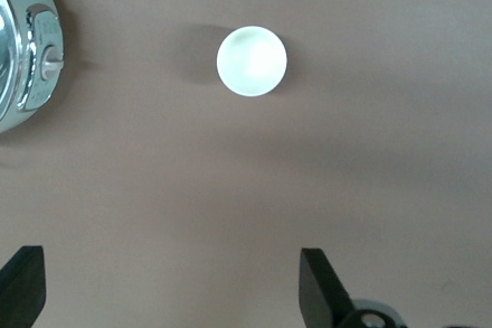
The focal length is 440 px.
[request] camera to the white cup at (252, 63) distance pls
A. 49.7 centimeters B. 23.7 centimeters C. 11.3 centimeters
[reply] A.
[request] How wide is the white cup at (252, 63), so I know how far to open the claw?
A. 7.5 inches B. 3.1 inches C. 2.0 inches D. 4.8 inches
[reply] B.
